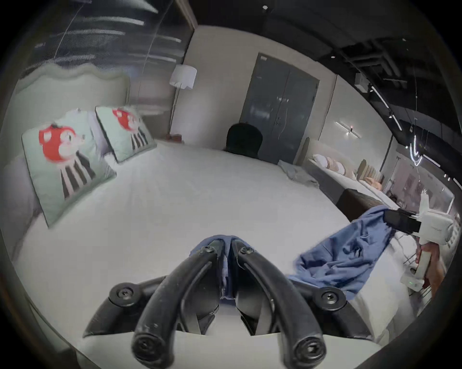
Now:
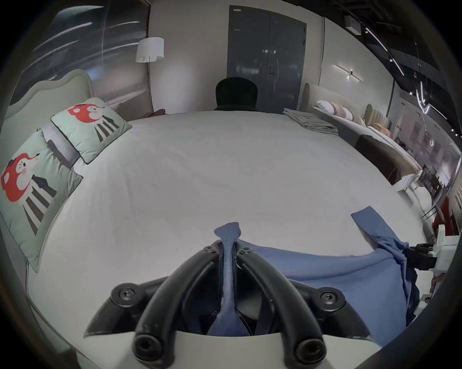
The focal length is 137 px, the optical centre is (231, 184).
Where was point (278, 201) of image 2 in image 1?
[254, 223]
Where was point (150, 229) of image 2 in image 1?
[177, 220]
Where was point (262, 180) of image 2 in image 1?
[247, 210]
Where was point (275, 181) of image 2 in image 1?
[255, 212]
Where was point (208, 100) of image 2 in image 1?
[219, 136]
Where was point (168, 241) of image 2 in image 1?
[189, 228]
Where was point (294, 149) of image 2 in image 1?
[275, 195]
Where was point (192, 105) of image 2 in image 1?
[204, 137]
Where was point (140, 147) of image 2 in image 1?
[167, 166]
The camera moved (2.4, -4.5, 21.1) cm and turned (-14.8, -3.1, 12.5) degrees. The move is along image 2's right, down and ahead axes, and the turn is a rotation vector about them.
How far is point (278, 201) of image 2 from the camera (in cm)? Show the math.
Match in image 1: (254, 223)
Lens distortion: small
With the camera's turn undone = (254, 223) rotated by (14.8, 3.1, -12.5) degrees = (265, 181)
Disparity in y = 181 − 201 = -20 px
Pixels from centre = 181 − 184 = -3 px
Depth = (focal length × move down − pixels from centre × move ahead) / disparity = (137 × (-4.5) − (-3) × 21.1) / (-20) = (-616.5 − (-63.3)) / (-20) = -553.2 / (-20) = 27.7 cm
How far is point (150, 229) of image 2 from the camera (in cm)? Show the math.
Match in image 1: (177, 220)
Lens distortion: too large to triangulate
Depth ≈ 22.1 cm
